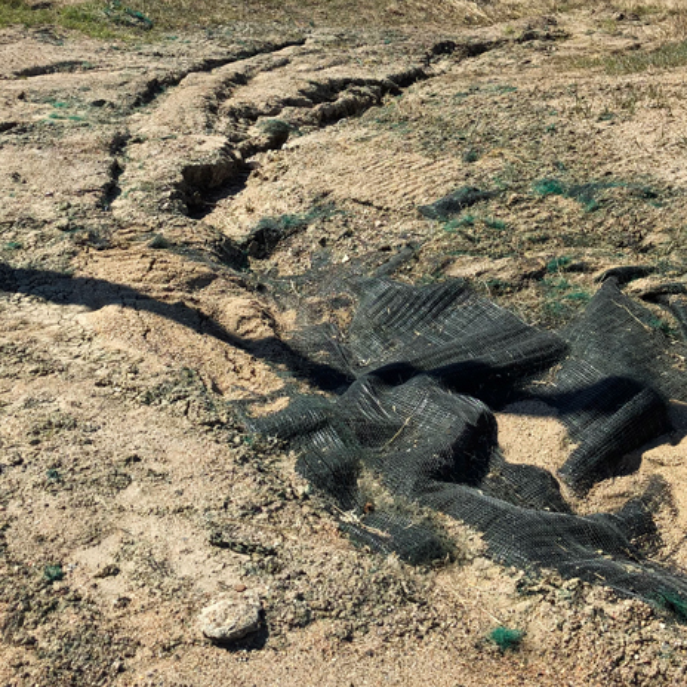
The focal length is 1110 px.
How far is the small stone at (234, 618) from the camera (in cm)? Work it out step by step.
Edge pixels: (197, 621), (263, 621)
Real size ≈ 22.1 cm
Size in pixels = 263 − 197 = 66 px
Depth = focal length × real size / size in pixels = 1110 × 22.1 / 66 = 371.7 cm
